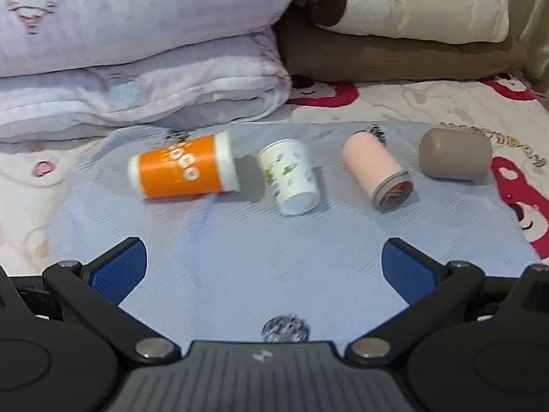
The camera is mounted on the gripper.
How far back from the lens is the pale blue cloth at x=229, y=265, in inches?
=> Depth: 16.4 inches.
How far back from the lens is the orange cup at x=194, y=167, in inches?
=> Depth: 17.6 inches.
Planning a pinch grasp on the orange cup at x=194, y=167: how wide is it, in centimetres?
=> I'd estimate 6.7 centimetres.
